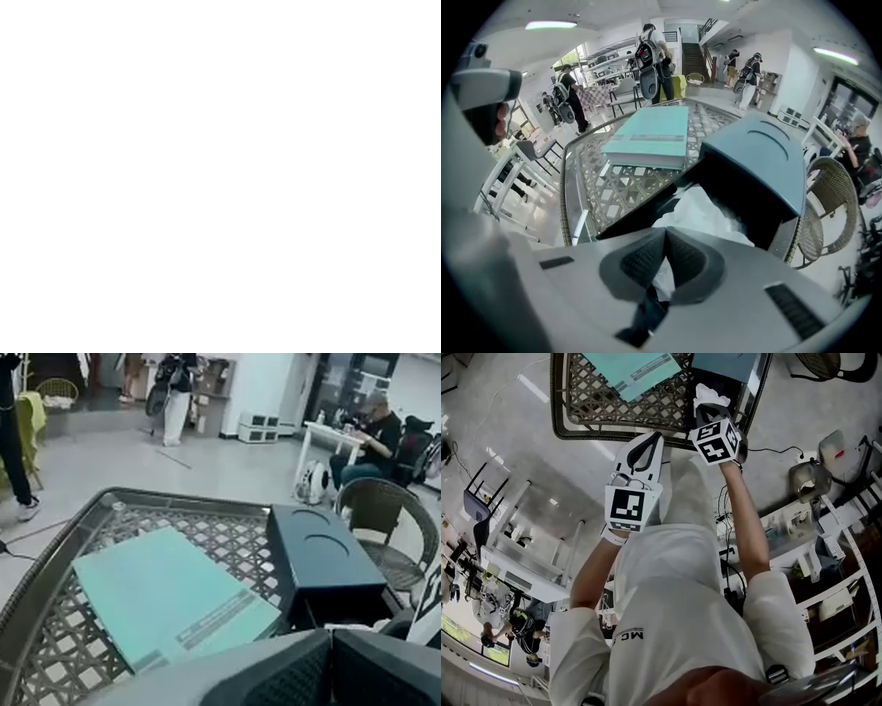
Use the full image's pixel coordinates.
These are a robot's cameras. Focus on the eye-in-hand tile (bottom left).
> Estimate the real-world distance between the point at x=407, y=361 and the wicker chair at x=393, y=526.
About 450 cm
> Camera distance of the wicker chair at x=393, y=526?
About 97 cm
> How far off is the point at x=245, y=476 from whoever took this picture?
About 270 cm
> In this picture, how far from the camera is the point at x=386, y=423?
About 157 cm
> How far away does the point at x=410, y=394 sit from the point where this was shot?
About 306 cm
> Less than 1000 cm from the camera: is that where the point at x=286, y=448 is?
Yes
